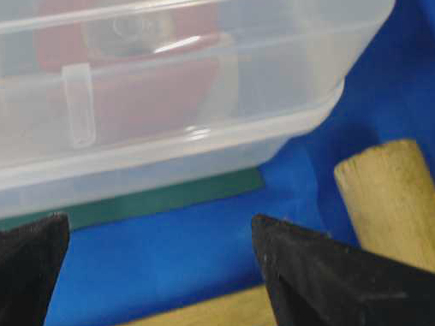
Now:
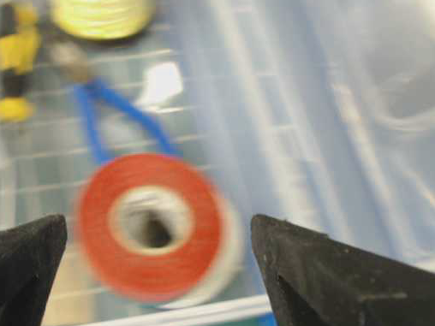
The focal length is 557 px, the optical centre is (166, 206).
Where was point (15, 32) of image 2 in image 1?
out of view
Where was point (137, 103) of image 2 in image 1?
out of view
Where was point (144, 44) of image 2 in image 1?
out of view
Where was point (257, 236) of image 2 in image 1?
on the gripper
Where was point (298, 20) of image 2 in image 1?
out of view
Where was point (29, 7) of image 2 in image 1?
out of view
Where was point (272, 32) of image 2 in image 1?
out of view
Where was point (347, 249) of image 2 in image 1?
on the gripper
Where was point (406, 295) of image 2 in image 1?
on the gripper
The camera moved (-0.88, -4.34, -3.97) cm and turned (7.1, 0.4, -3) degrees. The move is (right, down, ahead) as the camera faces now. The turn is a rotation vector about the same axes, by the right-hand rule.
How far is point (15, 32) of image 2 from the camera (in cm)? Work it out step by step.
Match in image 1: out of view, so can't triangulate
Depth by eye ≈ 38.9 cm
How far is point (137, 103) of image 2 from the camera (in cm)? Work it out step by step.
Match in image 1: out of view, so can't triangulate
Depth by eye ≈ 40.4 cm
